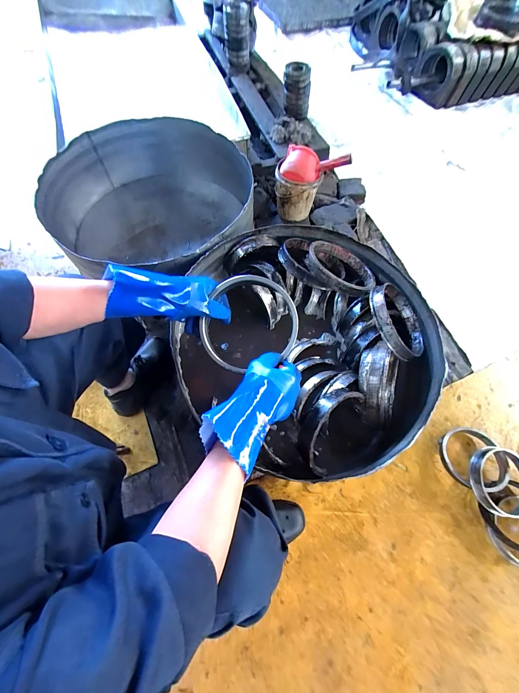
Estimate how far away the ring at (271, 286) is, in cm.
51.2
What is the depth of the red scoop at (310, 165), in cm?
100.5
